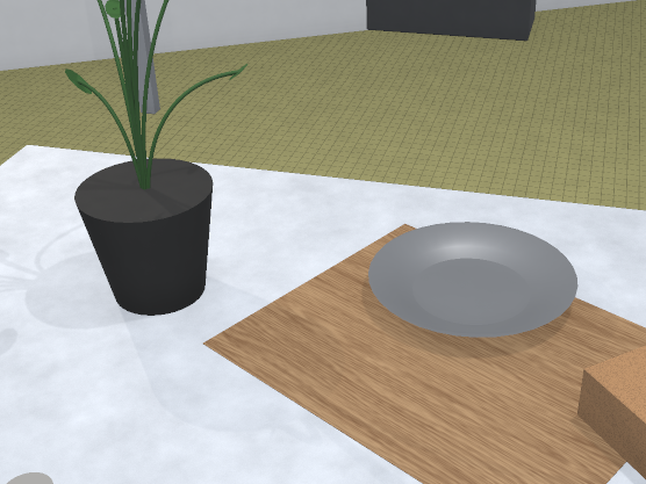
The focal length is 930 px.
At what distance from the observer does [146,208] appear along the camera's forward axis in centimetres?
88.0

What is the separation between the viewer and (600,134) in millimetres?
2689

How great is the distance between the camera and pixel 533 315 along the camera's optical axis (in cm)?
89.3

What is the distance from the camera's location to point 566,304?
2.903 feet

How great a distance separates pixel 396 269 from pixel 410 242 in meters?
0.048

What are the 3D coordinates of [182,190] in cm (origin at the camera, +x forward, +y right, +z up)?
(90.7, -13.6, 5.0)

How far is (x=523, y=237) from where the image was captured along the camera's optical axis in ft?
3.271

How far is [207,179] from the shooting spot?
0.926 metres

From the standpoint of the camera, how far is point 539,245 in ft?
3.223

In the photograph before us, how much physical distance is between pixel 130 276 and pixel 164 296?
40 mm

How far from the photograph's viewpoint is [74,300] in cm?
96.6

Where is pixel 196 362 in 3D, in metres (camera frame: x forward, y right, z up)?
(0.870, -0.117, -0.113)

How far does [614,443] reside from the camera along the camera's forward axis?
746 mm

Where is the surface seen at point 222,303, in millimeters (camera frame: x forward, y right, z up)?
(950, -102, -63)
